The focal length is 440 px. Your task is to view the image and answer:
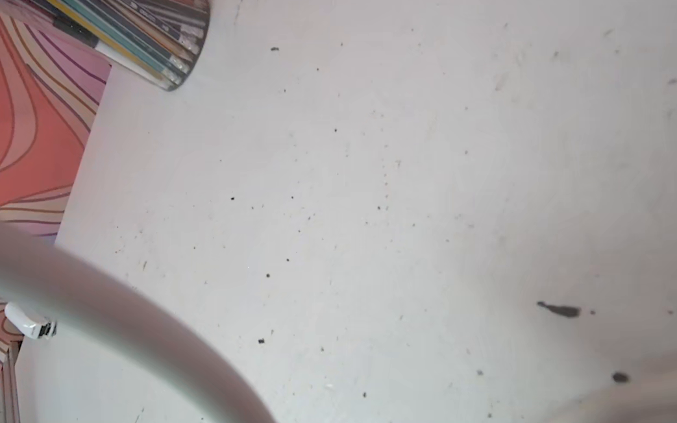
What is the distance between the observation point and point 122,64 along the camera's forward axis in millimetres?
345

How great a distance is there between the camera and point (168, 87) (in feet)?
1.22

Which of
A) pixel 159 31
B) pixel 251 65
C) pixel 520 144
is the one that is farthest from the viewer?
pixel 159 31

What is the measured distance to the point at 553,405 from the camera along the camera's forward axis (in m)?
0.13

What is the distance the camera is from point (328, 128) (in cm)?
22.2

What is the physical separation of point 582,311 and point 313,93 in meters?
0.16

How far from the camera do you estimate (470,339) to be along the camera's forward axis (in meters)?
0.15

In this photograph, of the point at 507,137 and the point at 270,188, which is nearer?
the point at 507,137

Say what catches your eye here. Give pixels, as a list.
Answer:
- white round cord [91, 278]

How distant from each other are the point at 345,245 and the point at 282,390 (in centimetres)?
7.1

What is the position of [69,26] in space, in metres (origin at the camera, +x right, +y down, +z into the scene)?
(-0.202, -0.129, 0.308)

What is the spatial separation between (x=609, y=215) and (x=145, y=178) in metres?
0.36

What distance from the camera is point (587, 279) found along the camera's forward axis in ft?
0.44

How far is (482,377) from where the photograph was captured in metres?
0.14

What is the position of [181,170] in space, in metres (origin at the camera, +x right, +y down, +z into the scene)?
(-0.125, -0.030, 0.332)

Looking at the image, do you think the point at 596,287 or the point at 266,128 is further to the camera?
the point at 266,128

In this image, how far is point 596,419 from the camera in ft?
0.41

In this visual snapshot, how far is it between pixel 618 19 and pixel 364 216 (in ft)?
0.34
